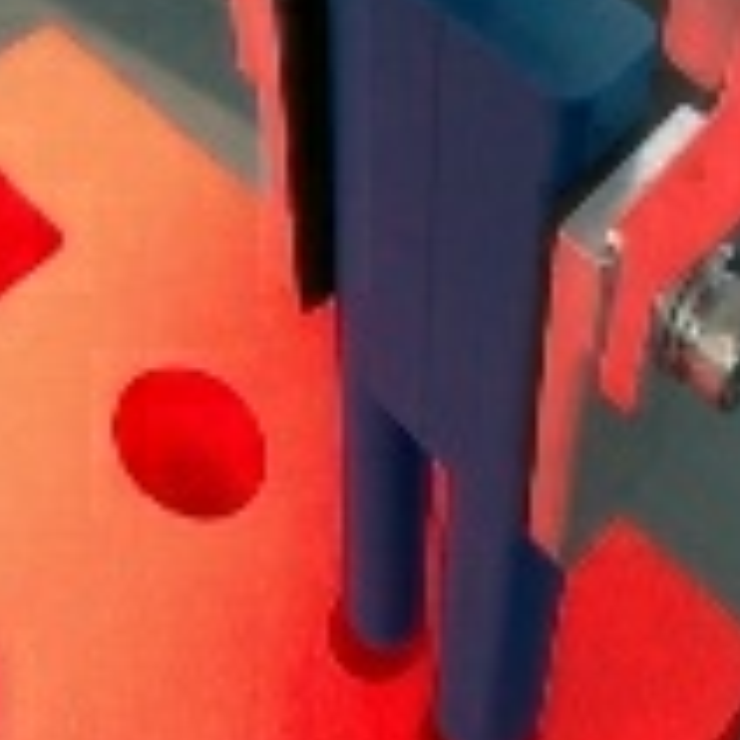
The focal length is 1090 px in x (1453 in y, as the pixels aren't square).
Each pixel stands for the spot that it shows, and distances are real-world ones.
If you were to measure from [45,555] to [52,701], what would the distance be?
26mm

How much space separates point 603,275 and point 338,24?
41 millimetres

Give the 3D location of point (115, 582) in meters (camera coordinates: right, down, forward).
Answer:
(-0.049, 0.031, 0.207)

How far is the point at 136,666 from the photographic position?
0.20 metres

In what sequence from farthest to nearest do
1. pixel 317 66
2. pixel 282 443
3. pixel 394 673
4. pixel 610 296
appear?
pixel 282 443 → pixel 394 673 → pixel 317 66 → pixel 610 296

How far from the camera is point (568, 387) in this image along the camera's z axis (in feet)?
0.40

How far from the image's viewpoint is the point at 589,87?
11.2 centimetres

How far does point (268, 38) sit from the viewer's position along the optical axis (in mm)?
139

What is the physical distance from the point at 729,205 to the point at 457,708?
8.8 cm

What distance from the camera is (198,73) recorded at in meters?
0.38

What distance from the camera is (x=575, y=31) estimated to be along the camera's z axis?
11.6 centimetres

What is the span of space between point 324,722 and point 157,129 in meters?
0.14

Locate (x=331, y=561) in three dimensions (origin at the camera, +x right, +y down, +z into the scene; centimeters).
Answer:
(-0.7, 2.8, 20.8)

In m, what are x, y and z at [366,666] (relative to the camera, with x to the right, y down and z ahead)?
(-0.001, 0.041, 0.196)

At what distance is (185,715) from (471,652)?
0.188 ft

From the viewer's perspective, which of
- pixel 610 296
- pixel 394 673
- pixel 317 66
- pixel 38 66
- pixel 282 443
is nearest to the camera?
pixel 610 296

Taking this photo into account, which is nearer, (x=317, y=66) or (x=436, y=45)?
(x=436, y=45)

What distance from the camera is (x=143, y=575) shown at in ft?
0.68

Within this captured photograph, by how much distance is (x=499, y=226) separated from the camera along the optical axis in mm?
124

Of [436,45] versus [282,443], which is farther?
[282,443]

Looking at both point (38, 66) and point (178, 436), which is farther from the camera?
point (38, 66)

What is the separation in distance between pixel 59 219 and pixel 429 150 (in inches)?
6.23

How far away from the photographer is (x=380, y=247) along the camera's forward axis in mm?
143
